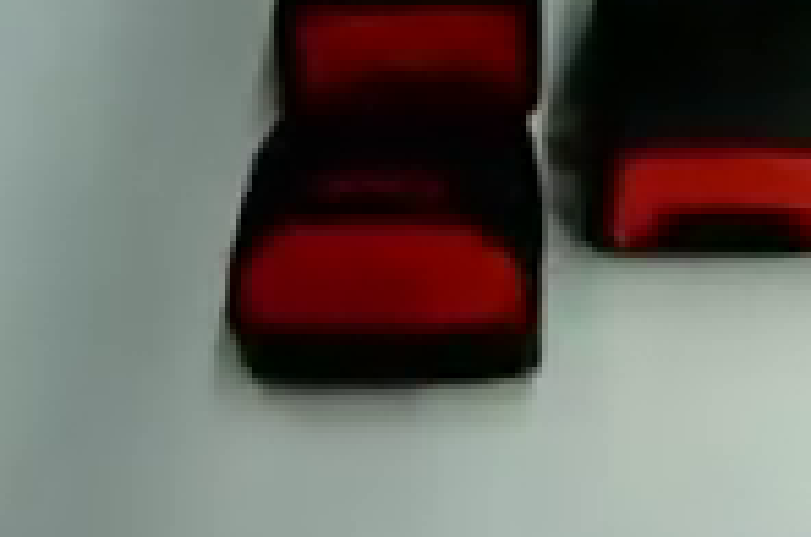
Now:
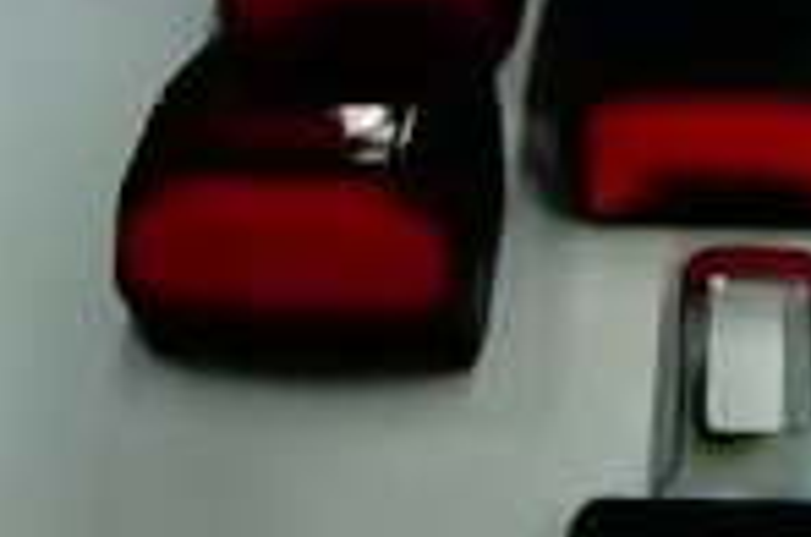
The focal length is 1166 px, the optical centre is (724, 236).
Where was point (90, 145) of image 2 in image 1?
[144, 196]
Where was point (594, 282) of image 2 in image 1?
[621, 301]
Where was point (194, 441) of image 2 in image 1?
[309, 448]
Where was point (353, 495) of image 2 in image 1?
[442, 488]
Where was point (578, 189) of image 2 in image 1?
[600, 224]
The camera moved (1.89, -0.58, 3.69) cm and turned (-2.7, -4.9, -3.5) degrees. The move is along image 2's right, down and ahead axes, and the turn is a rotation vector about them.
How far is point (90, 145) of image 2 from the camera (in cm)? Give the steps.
In image 1: (144, 196)
Lens distortion: too large to triangulate
Depth by eye: about 18.1 cm
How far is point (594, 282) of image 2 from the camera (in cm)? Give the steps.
In image 1: (621, 301)
Lens distortion: small
With the camera's turn undone = (621, 301) rotated by (2.7, 4.9, 3.5) degrees = (719, 243)
Shift in x = 719 - 594 = 125 px
Pixels from centre = 719 - 724 = -5 px
Depth = (focal length * move right - pixels from centre * move ahead) / shift = (1166 * 1.89 - (-5) * 3.69) / 125 = (2203.74 - (-18.45)) / 125 = 2222.19 / 125 = 17.8 cm
